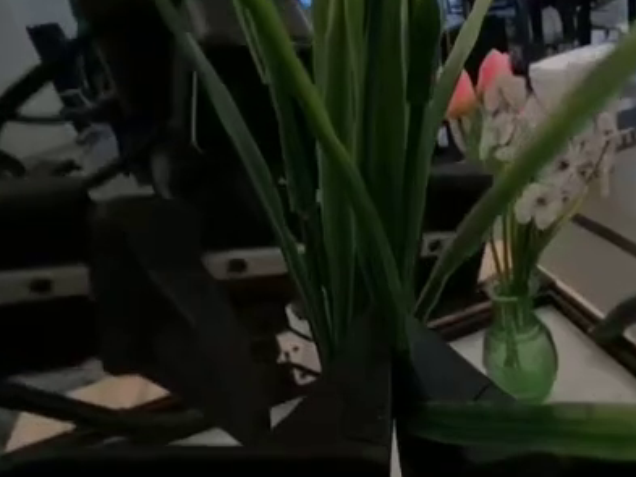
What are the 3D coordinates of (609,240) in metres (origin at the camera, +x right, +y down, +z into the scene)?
(1.292, 0.007, 2.268)

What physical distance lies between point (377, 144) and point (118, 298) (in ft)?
0.304

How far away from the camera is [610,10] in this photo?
447.8 cm

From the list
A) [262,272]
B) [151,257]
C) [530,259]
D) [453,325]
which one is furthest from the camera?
[453,325]

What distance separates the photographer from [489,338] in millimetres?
514

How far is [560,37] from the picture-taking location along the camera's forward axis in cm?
452.8

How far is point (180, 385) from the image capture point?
14.4 centimetres

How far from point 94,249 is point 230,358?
0.060 meters

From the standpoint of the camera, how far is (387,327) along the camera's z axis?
9.8cm

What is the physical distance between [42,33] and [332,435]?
6.082m

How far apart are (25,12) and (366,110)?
6.032 metres

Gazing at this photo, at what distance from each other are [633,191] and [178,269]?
9.626 ft

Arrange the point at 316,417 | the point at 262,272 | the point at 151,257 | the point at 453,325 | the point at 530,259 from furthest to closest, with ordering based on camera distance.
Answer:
the point at 453,325 → the point at 530,259 → the point at 262,272 → the point at 151,257 → the point at 316,417

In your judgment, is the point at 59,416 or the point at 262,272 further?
the point at 59,416

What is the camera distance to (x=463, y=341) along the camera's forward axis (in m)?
0.631

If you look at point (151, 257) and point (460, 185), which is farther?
point (460, 185)

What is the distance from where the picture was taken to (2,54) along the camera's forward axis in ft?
16.689

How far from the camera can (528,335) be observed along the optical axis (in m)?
0.488

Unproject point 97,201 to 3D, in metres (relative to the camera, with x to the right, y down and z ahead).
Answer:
(-0.064, -0.011, 0.156)

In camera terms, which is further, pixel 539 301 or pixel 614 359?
pixel 539 301

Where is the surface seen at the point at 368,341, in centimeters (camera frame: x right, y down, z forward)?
(0.9, 1.8, 9.0)

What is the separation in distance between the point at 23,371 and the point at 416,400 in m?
0.137

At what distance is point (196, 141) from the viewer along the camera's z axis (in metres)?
0.184
